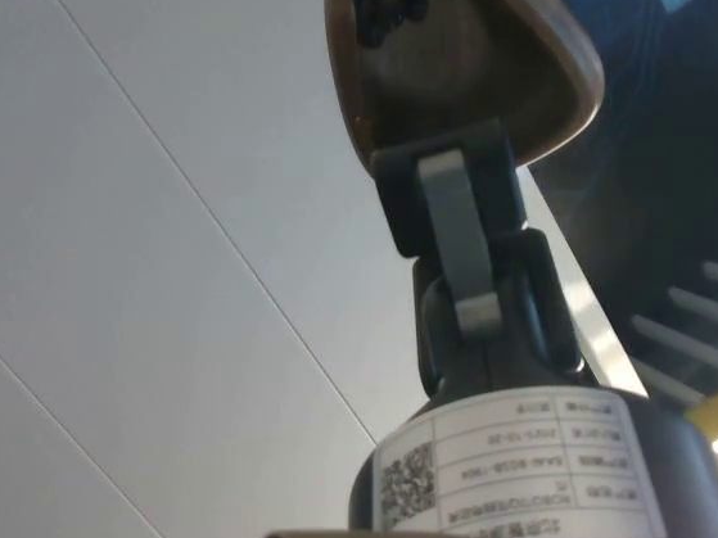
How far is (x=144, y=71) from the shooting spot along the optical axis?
4.272 ft

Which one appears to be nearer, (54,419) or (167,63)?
(167,63)

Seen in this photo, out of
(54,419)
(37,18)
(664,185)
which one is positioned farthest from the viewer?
(664,185)

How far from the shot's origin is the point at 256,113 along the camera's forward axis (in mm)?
1375

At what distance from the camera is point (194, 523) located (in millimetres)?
1588

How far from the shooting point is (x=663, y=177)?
4.09 metres

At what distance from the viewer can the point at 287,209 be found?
144.3 centimetres

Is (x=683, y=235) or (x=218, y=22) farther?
(x=683, y=235)

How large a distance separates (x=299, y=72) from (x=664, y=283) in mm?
3400

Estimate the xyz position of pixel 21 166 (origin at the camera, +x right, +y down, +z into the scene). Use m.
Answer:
(-0.552, -0.168, 1.294)

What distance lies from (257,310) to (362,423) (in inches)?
13.56

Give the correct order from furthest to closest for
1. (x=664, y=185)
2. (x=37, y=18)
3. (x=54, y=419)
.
(x=664, y=185), (x=54, y=419), (x=37, y=18)

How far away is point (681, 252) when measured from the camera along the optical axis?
4.22 m

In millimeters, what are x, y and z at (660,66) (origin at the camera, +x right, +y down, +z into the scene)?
(1495, -1005, 3892)

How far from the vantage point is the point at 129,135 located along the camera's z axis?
4.369ft

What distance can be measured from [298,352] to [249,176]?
0.36 meters

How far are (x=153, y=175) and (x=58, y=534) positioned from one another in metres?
0.73

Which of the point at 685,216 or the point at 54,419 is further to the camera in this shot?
the point at 685,216

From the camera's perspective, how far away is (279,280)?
1.48m

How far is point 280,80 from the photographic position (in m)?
1.37

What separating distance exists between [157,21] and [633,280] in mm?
3468

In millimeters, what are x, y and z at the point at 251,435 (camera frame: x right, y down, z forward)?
(-215, 333, 1561)

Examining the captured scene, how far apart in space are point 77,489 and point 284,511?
0.41m
